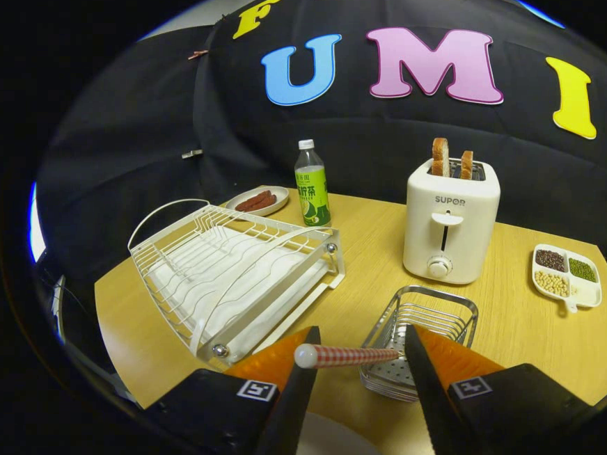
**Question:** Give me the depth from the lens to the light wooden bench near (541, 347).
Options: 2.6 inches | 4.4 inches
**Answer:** 4.4 inches

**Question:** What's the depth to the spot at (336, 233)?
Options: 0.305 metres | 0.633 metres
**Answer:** 0.305 metres

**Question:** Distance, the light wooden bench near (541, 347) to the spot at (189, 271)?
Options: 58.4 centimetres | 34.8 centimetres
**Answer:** 58.4 centimetres

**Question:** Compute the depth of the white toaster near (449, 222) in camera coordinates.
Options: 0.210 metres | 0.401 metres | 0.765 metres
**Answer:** 0.210 metres

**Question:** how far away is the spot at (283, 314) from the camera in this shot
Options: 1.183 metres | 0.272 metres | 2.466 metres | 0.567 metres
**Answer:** 0.272 metres

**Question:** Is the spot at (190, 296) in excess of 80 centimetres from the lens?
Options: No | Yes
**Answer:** No

